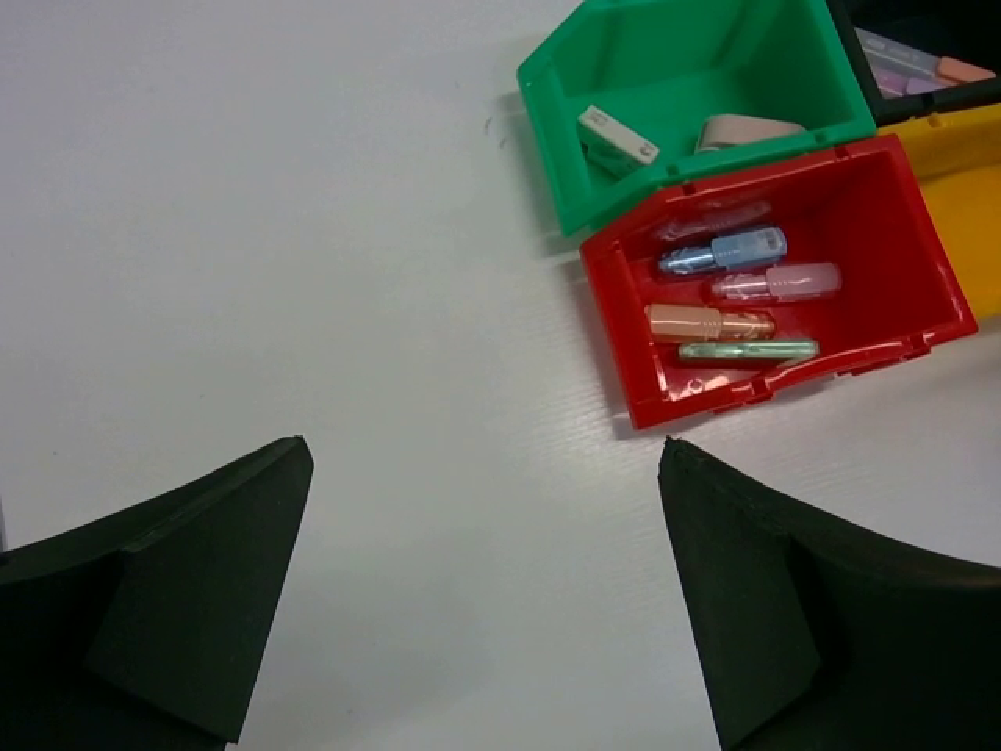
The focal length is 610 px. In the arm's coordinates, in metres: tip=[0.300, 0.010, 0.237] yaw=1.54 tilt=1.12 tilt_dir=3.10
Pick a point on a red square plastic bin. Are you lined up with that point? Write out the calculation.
Red square plastic bin: at (846, 204)
Where the gripper would land if lowered vertically: (492, 501)
Offset right in the image: about 0.220 m
Offset up in the image: about 0.173 m
Image right, in the arm's axes = (cos(yaw), sin(yaw)) = (cos(1.54), sin(1.54)) = (0.031, 1.000)
Image up, in the arm's axes = (-sin(yaw), cos(yaw)) = (-1.000, 0.031)
Move = offset right * image right + offset up * image up = 0.220 * (0.031, 1.000) + 0.173 * (-1.000, 0.031) = (-0.166, 0.225) m
Goal = tip + move = (0.300, 0.010) + (-0.166, 0.225) = (0.134, 0.235) m
Length of the move = sqrt((-0.166)^2 + 0.225^2) = 0.280 m
Lined up (within 0.02 m)? 0.280 >= 0.02, so no
